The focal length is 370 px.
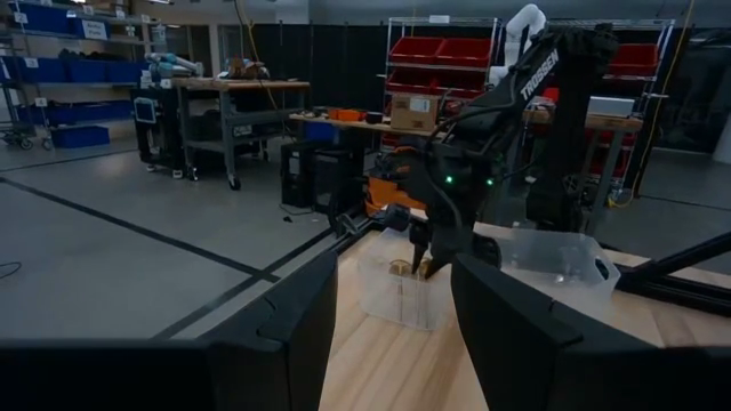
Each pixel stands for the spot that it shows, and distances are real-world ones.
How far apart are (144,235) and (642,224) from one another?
3.94 meters

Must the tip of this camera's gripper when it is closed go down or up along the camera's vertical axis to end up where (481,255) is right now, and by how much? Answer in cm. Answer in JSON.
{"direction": "down", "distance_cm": 4.7}

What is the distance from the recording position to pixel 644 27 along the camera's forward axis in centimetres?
325.1

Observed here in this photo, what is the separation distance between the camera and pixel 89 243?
243.7 cm

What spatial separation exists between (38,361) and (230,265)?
7.919 ft

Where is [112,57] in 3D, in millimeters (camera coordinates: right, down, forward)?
(-3602, -2135, 5157)

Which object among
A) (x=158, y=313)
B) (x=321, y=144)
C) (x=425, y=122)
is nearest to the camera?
(x=158, y=313)

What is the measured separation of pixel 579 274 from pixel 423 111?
228.8 centimetres

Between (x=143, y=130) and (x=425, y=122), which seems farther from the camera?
(x=143, y=130)

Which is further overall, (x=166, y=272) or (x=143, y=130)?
(x=143, y=130)

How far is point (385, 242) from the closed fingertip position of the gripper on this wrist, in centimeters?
67.0

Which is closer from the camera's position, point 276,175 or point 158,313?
point 158,313

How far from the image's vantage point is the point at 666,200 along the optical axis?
12.160ft

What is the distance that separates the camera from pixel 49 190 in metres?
3.31

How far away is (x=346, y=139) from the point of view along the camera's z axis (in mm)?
3354

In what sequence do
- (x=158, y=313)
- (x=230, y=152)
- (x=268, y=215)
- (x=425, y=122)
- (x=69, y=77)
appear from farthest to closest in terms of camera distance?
(x=69, y=77), (x=230, y=152), (x=268, y=215), (x=425, y=122), (x=158, y=313)

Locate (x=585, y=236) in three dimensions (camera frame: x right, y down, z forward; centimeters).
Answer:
(38.0, 4.9, 64.2)

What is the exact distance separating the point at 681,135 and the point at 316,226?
478.9cm

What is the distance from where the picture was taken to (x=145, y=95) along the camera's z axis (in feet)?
11.90

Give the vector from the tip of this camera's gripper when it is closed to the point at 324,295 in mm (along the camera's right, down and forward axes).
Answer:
(-20, 0, -26)

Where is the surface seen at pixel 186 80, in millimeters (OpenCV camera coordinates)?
(-1719, -1220, 3484)

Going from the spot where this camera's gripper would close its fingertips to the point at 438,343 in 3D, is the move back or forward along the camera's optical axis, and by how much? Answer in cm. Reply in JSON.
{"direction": "forward", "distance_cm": 38.9}

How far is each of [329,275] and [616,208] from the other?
4.09 meters

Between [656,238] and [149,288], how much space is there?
354.2 cm

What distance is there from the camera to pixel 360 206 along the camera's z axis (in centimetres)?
314.0

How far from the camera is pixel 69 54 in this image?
4.75 metres

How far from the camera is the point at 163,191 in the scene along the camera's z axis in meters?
3.44
